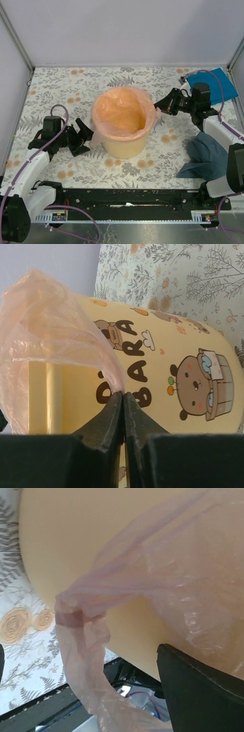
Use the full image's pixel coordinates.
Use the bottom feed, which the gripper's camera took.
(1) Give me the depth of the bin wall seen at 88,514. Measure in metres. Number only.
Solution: 0.152
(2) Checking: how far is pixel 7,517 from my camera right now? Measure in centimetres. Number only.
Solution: 19.3
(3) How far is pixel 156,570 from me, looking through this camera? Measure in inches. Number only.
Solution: 4.8
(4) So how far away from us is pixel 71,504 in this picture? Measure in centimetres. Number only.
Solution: 15.7
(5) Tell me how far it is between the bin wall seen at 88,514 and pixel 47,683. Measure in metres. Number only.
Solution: 0.255
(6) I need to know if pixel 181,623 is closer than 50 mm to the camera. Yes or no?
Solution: No.
